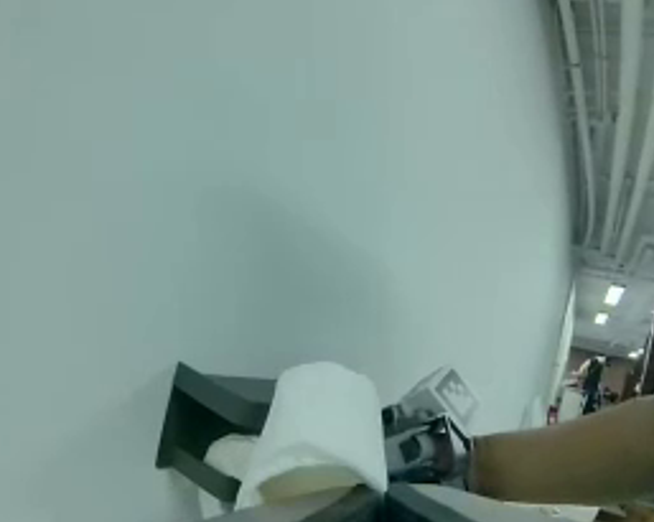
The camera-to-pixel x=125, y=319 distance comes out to 27.1 cm.
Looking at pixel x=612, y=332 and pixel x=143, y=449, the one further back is pixel x=612, y=332.
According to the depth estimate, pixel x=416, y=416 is 35.6 cm from the camera.
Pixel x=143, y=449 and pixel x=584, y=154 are 250.0 cm apart.
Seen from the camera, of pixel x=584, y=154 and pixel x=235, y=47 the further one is pixel x=584, y=154.
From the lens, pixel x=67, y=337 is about 23.7 cm away.
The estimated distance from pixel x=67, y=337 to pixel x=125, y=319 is 4.4 cm.
